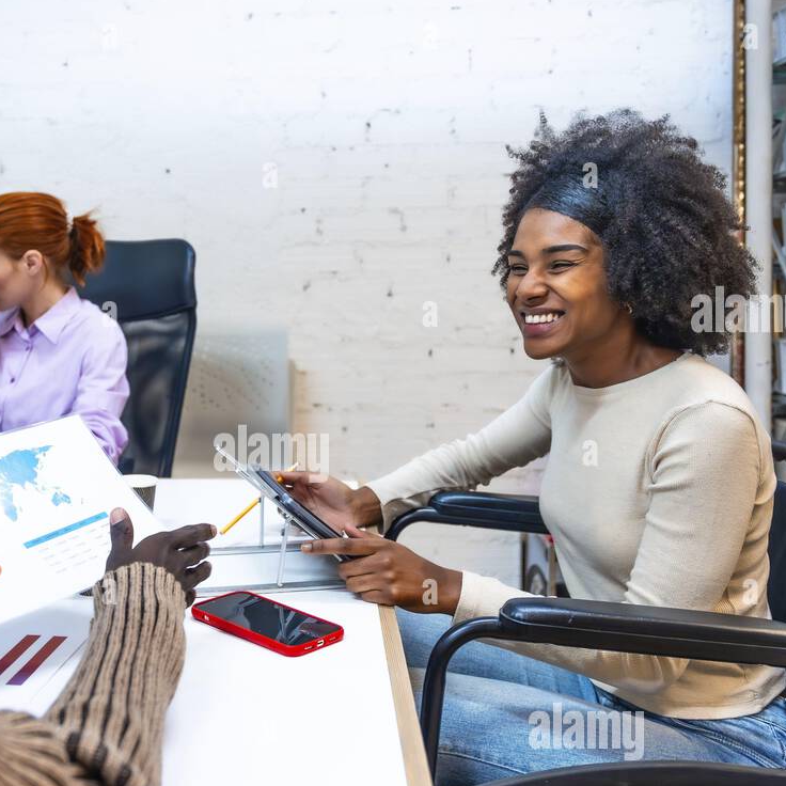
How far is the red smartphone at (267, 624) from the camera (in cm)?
114.9
